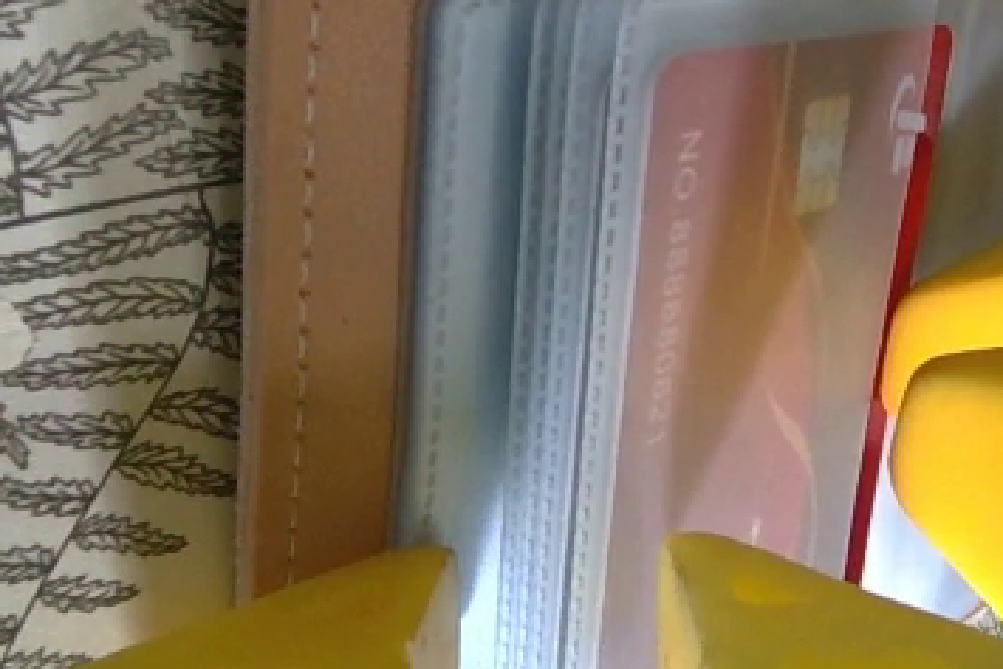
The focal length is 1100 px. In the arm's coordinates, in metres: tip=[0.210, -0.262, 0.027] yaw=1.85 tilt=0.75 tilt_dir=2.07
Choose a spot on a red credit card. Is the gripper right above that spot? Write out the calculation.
Red credit card: pixel (786, 159)
Spot straight below the gripper: (556, 593)
Error right in the image: about 0.028 m
Error up in the image: about 0.033 m
Image right, in the arm's axes = (cos(yaw), sin(yaw)) = (cos(1.85), sin(1.85)) = (-0.276, 0.961)
Image up, in the arm's axes = (-sin(yaw), cos(yaw)) = (-0.961, -0.276)
Move = error right * image right + error up * image up = 0.028 * (-0.276, 0.961) + 0.033 * (-0.961, -0.276) = (-0.039, 0.018) m
New position = tip + move = (0.210, -0.262) + (-0.039, 0.018) = (0.171, -0.244) m
Length of the move = sqrt((-0.039)^2 + 0.018^2) = 0.043 m
Lined up (within 0.02 m)? 0.043 >= 0.02, so no
